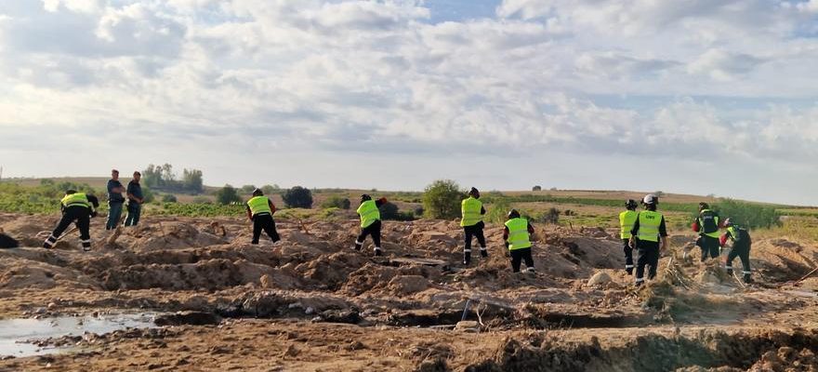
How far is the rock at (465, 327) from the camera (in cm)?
1029.7
